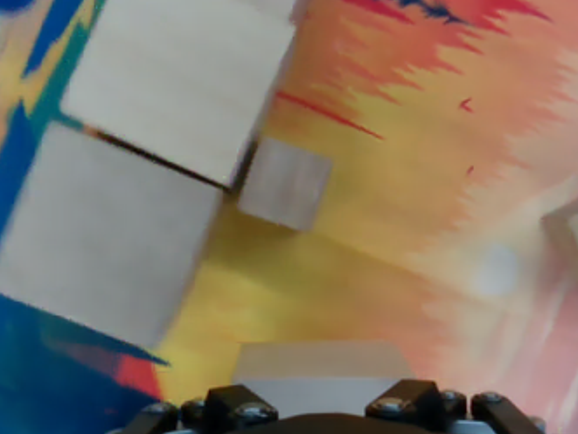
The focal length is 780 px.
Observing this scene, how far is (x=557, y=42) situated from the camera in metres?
0.325

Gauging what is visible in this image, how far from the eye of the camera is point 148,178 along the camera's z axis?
26.3 cm

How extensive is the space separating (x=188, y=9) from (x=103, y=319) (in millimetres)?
107

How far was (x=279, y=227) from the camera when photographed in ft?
1.065

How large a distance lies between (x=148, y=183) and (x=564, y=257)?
17.5 centimetres

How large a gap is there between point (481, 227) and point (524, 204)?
0.021 metres

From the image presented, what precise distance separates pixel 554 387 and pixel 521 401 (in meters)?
0.015

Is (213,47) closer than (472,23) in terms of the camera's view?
Yes

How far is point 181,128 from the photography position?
26.5cm

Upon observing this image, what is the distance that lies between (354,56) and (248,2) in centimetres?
7.2

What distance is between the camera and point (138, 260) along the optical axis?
264 mm

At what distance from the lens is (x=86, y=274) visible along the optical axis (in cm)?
26.4

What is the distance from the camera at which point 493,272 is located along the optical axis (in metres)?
0.329

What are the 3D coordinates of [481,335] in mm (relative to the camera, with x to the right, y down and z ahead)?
(81, 50, 330)

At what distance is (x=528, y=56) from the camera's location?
1.066 feet

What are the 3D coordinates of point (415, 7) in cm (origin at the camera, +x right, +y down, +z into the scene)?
(5.3, -8.7, 32.4)

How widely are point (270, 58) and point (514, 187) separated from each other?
12.6 cm

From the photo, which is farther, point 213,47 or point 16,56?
point 16,56

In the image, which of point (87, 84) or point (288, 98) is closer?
point (87, 84)

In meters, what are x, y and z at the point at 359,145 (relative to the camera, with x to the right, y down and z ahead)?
(0.029, -0.030, 0.325)

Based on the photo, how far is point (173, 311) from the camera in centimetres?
26.6
